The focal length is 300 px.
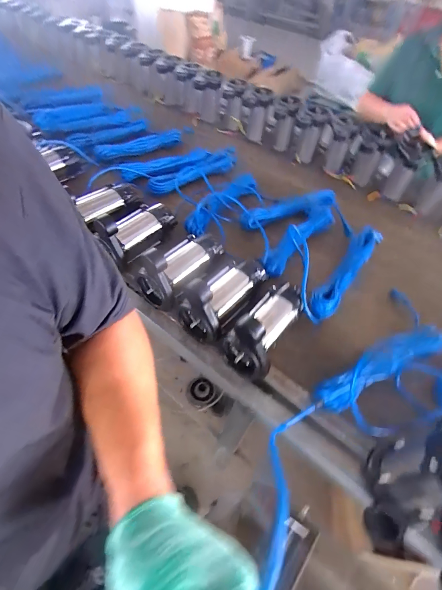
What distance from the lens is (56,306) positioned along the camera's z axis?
0.26m

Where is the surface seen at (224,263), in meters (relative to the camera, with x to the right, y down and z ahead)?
(0.008, -0.082, 0.777)

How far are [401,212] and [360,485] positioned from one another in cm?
98.4

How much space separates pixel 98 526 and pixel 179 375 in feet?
3.52

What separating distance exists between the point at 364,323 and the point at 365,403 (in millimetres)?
326

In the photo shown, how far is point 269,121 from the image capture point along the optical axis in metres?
1.22

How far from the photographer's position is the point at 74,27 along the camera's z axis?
1520mm

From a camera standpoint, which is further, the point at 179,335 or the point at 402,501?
the point at 179,335

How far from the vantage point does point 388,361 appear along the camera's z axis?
647 mm

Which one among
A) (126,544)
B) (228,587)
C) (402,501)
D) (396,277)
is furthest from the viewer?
(396,277)

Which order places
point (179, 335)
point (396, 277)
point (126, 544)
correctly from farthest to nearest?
1. point (396, 277)
2. point (179, 335)
3. point (126, 544)

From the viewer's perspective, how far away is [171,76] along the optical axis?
132.2cm

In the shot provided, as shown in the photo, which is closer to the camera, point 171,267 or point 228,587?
point 228,587

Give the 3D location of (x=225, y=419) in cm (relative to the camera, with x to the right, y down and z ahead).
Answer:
(2.0, 52.8, 127.5)

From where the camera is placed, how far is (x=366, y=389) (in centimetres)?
63.2

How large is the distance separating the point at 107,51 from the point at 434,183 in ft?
5.12

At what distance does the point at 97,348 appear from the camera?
0.32 m

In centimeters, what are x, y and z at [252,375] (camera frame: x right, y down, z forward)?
(6.9, 17.3, 64.9)

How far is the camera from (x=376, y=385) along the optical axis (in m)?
0.64

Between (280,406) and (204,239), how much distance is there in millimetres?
446

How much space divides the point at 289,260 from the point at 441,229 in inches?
19.97

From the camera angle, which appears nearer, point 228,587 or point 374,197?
point 228,587

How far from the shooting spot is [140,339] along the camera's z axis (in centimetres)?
36.2
